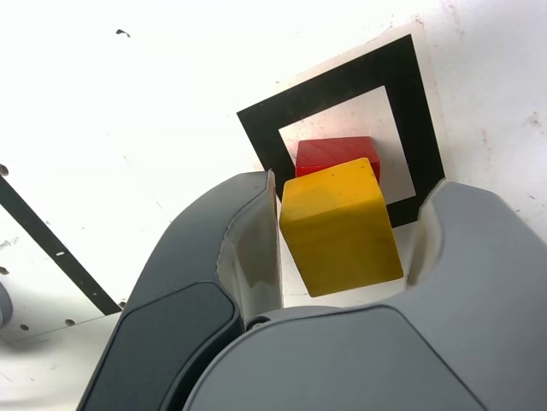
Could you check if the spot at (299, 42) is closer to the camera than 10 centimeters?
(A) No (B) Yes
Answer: A
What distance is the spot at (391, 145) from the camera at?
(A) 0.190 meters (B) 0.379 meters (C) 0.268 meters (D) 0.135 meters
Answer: A
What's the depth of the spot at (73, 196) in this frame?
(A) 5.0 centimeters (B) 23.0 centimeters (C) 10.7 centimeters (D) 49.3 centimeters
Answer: B
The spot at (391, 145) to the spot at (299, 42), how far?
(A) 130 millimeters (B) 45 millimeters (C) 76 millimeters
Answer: C
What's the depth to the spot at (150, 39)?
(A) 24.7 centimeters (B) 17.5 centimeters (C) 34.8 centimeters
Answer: B
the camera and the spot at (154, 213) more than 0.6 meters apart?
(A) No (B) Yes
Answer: A
